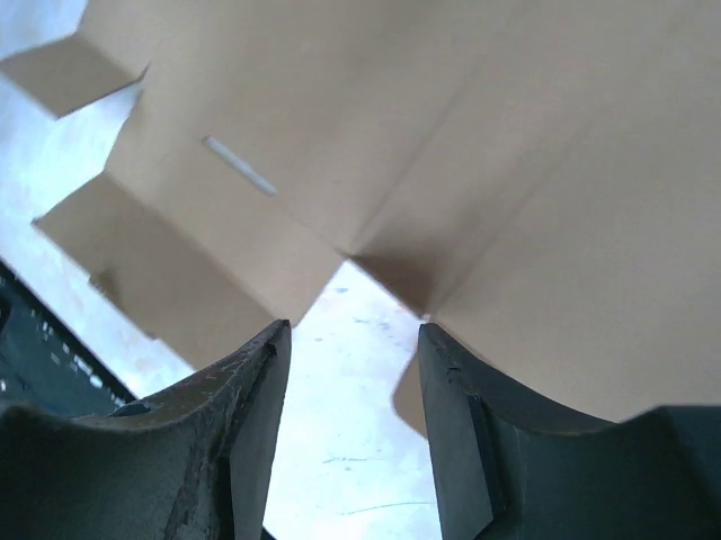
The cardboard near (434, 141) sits 239 millimeters from the camera.
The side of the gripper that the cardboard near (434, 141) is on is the right.
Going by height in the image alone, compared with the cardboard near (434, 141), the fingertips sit lower.
